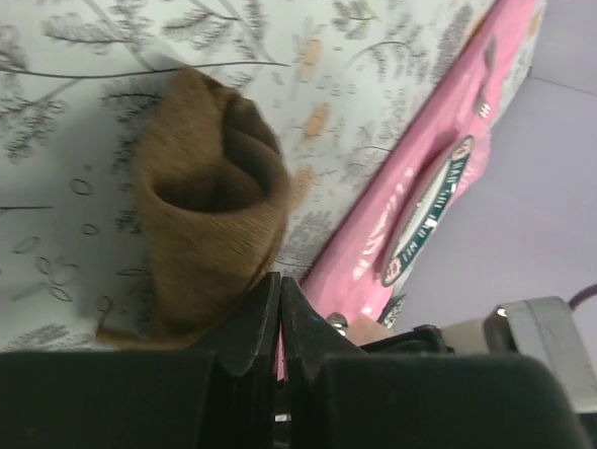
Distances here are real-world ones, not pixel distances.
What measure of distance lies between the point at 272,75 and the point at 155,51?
5.5cm

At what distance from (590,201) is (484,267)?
225 millimetres

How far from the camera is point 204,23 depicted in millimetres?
115

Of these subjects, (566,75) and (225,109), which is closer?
(225,109)

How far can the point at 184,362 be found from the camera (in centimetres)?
3.2

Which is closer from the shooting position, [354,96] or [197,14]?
[197,14]

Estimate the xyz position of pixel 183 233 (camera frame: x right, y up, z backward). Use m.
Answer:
(-0.029, -0.002, -0.098)

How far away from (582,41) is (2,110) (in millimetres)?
788

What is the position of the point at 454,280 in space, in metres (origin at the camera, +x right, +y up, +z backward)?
(0.331, -0.118, -0.849)

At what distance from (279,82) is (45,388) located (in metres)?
0.14

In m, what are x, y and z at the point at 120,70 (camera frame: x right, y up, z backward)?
(-0.046, 0.040, -0.101)

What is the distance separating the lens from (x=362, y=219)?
0.31 metres

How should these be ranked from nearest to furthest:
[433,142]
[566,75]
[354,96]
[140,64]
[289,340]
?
[289,340] < [140,64] < [354,96] < [433,142] < [566,75]

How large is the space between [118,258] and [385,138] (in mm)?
215

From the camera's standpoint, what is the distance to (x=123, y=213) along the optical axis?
12.5 centimetres

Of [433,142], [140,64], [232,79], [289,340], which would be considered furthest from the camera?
[433,142]

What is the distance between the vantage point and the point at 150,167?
98mm

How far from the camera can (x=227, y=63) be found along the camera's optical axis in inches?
5.11

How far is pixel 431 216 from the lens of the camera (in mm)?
557

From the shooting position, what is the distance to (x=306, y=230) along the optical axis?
0.26 m

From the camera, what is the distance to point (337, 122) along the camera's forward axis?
0.714ft

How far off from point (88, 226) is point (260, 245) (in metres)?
0.05

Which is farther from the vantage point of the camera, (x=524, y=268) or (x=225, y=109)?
(x=524, y=268)
